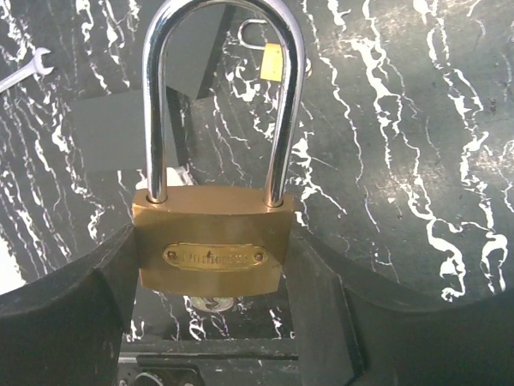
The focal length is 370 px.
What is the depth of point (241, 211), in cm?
13.6
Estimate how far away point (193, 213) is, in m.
0.133
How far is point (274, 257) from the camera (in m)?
0.142
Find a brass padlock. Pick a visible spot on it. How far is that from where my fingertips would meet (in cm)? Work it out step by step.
Where the fingertips would meet: at (199, 228), depth ≈ 14.9 cm
Brass padlock: at (212, 229), depth ≈ 13.5 cm
Forward = object depth − fingertip depth = 13.5 − 14.9 = -1.4 cm
Right of the fingertips ≈ 0.5 cm
Down from the fingertips ≈ -0.1 cm
Total distance = √(forward² + right² + down²) = √((-1.4)² + 0.5² + (-0.1)²) = 1.5 cm
